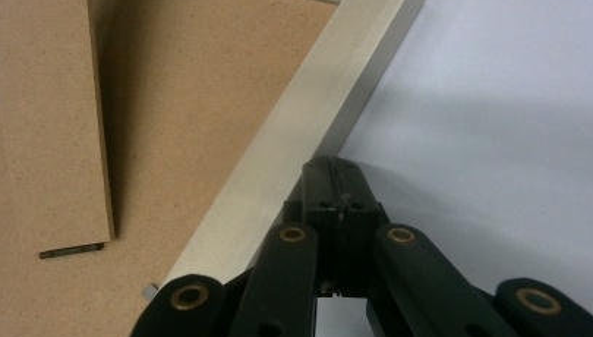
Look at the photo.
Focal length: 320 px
delta depth the point at (158, 248) vs the point at (492, 72), in cm? Leave out the unit.
=> 2.3
Nearer to camera: the point at (122, 195), or the point at (451, 123)?
=> point at (451, 123)
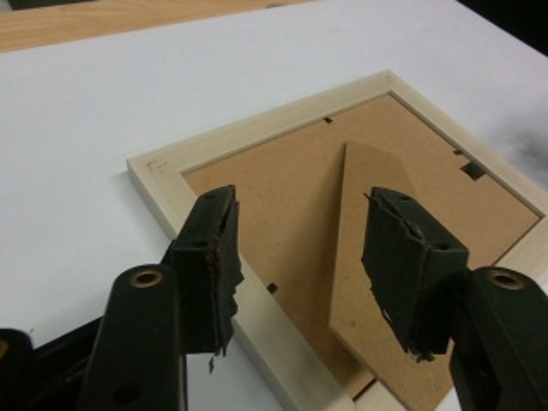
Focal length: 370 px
delta depth the point at (166, 187) vs the point at (319, 365), in cm? Leave out the unit.
=> 4.3
Nearer to camera: the point at (485, 375), or the point at (16, 137)?
=> point at (485, 375)
